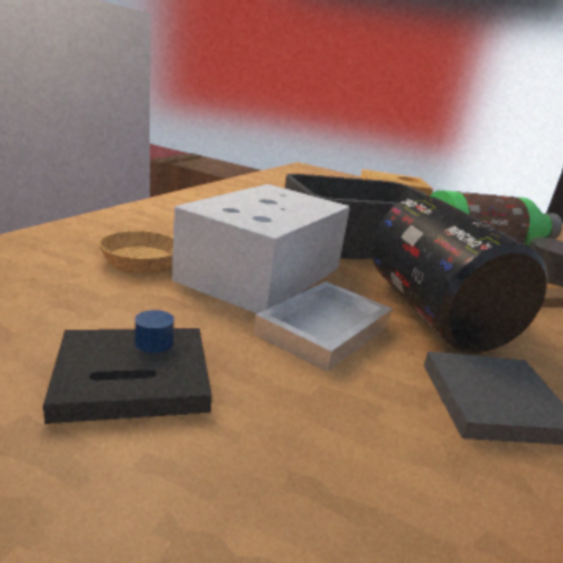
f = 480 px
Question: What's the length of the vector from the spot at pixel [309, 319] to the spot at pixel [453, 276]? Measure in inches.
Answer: 3.5

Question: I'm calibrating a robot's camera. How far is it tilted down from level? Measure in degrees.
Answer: 24

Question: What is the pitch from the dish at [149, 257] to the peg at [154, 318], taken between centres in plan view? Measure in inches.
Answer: 5.1

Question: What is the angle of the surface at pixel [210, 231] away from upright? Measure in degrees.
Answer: 0

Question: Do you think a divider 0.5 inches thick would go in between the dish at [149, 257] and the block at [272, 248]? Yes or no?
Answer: No.

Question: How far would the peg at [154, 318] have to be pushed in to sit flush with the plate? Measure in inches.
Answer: 0.6

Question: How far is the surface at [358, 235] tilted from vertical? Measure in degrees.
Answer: 0

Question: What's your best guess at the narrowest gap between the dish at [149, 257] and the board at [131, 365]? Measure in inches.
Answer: 3.4

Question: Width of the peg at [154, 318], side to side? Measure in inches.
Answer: 0.7

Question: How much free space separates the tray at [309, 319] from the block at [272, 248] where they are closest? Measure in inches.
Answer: 0.4

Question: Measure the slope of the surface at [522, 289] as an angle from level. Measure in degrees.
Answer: 90

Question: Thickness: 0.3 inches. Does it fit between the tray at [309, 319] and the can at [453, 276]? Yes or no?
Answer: Yes.

